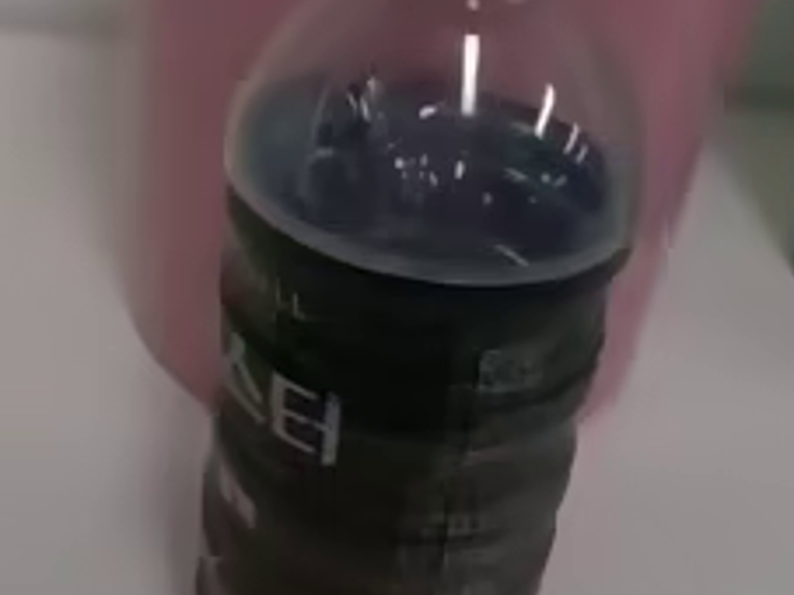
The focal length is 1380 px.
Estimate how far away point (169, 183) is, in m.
0.338
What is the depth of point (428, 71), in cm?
20.1
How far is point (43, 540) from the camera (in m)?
0.310
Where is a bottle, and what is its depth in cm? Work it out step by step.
Location: (428, 208)
Opposite edges: (228, 242), (619, 269)
Size in pixels = sqrt((619 - 228)**2 + (269 - 242)**2) = 392 px
Real size ~ 6.2 cm
Distance = focal length * real size / size in pixels = 1380 * 6.2 / 392 = 21.8 cm
